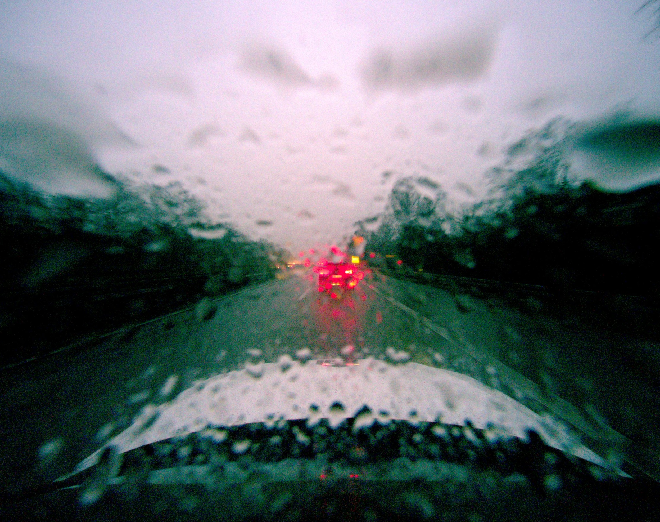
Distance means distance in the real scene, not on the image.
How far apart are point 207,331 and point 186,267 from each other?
8.20m

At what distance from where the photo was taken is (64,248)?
676cm

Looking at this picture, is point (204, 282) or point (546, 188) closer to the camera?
point (546, 188)

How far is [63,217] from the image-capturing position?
6.72 metres

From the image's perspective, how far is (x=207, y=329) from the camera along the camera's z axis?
5.93m

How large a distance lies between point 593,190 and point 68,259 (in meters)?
13.7

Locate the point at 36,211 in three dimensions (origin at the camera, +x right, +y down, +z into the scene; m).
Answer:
(-7.29, -1.21, 6.49)

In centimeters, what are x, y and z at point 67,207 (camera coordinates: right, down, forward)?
(-676, -136, 672)

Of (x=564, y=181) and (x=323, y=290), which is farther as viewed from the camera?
(x=323, y=290)

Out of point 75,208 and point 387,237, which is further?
point 387,237

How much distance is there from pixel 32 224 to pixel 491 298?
47.3 ft

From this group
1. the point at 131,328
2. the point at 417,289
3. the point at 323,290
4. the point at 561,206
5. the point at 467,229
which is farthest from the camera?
the point at 467,229

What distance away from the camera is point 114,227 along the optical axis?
7235 mm

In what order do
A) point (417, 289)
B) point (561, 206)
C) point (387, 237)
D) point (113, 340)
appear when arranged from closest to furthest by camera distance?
point (113, 340)
point (561, 206)
point (417, 289)
point (387, 237)

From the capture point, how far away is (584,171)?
641 cm

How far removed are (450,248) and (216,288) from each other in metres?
22.5

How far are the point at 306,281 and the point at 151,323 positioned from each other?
6.30 metres

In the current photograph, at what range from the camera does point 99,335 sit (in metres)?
5.61

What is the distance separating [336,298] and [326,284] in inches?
29.8

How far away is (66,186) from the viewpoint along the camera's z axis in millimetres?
6651

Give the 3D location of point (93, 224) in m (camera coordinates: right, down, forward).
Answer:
(-6.42, -0.97, 7.07)

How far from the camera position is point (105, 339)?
5529 millimetres

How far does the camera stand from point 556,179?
675 centimetres
